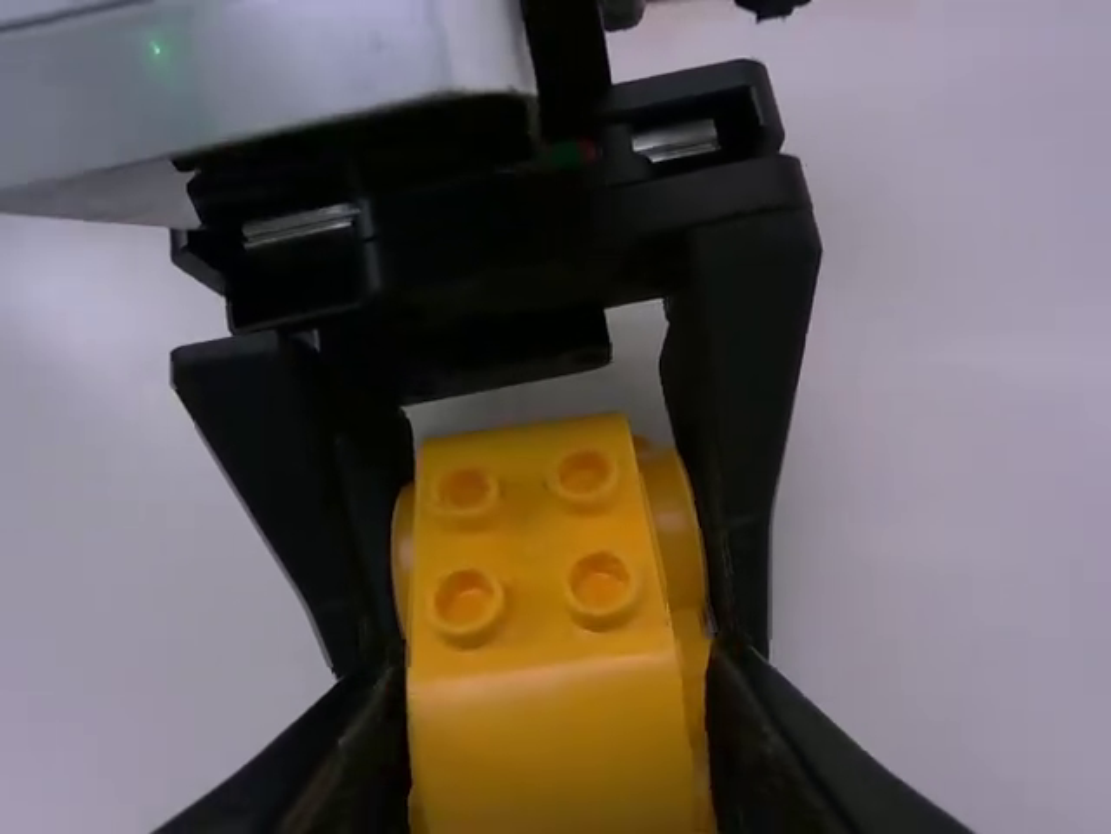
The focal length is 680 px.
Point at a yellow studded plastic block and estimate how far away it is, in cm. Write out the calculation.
Position in the image: (549, 582)
Edges: (408, 637), (701, 621)
Apparent span = √((701 - 408)² + (637 - 621)²) = 293 px
Actual span ≈ 4.4 cm
Depth = focal length × actual span / apparent span = 680 × 4.4 / 293 = 10.2 cm
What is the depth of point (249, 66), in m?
0.053
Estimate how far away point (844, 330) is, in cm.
19.2
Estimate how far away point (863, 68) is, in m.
0.294
